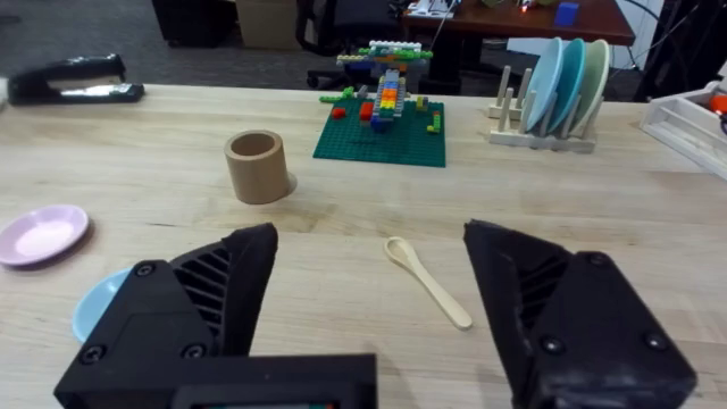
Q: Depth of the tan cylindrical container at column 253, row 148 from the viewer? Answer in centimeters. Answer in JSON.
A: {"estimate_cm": 44.5}
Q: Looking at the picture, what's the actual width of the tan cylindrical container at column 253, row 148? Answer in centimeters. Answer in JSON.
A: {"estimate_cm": 5.5}
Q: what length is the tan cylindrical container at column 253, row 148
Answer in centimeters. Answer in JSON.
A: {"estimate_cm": 7.7}
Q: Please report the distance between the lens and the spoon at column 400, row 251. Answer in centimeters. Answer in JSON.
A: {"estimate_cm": 38.5}
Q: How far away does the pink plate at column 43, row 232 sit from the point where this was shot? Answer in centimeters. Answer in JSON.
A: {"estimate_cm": 40.1}
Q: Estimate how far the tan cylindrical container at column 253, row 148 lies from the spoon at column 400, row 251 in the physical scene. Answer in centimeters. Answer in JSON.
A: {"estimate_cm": 19.4}
